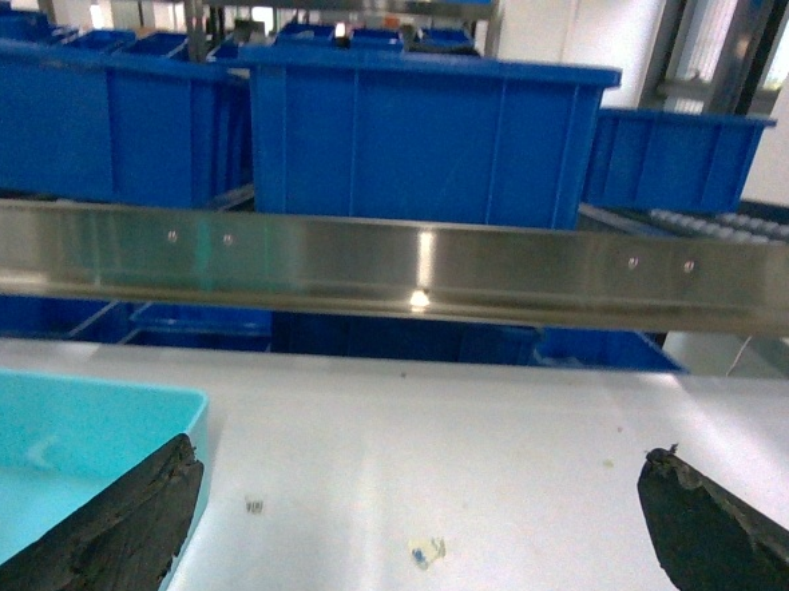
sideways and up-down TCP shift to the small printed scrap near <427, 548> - Right: 1 inch, then down: 11 inches
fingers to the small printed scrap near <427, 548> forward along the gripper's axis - 8 inches
